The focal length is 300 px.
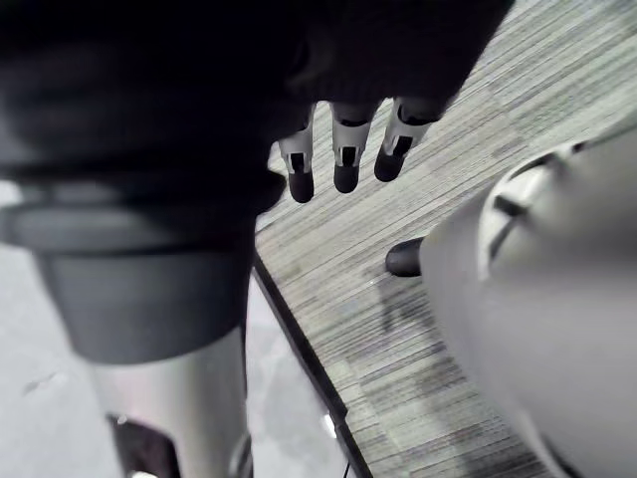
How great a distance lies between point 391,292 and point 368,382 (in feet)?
0.637

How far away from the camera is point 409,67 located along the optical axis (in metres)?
0.062

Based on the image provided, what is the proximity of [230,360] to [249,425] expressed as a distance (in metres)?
0.412

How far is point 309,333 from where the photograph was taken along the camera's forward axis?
669 mm

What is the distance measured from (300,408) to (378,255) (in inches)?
12.77

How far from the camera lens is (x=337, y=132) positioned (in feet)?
0.499

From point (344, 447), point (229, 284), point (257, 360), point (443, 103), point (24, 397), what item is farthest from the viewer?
point (344, 447)

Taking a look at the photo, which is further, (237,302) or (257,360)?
(257,360)

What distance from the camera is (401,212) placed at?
0.605 m

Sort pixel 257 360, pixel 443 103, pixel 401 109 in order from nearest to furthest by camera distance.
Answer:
pixel 443 103 → pixel 401 109 → pixel 257 360

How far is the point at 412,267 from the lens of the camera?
56.3cm

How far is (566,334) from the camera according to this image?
114mm

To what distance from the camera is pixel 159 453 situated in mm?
70

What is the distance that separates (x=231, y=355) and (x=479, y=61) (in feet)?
2.304

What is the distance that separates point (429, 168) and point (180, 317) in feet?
2.010

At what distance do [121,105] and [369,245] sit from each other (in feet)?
1.985

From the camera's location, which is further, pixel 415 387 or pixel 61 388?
pixel 415 387

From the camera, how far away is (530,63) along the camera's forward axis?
0.533 meters

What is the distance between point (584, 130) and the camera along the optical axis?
0.507 metres

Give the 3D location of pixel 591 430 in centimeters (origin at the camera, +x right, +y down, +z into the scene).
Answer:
(10.5, 6.8, 11.0)

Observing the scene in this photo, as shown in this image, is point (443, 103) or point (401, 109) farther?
point (401, 109)

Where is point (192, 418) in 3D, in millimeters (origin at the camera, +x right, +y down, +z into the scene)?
(-27, 39, 70)

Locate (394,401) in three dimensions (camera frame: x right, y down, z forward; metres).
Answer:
(0.171, 0.306, 0.607)
